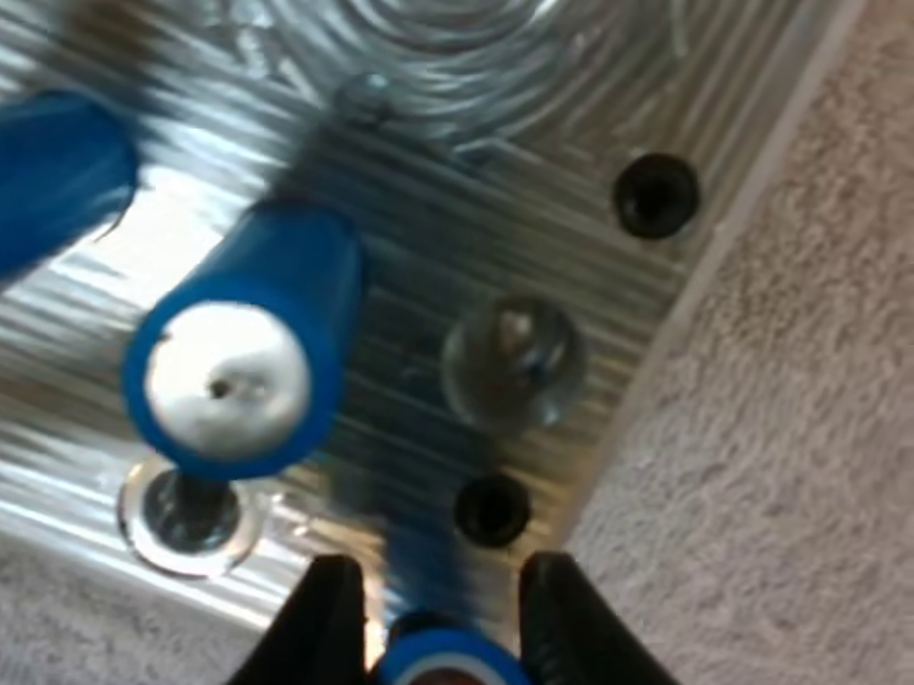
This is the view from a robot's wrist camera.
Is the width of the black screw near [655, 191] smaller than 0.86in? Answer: Yep
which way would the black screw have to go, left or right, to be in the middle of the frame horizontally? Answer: Left
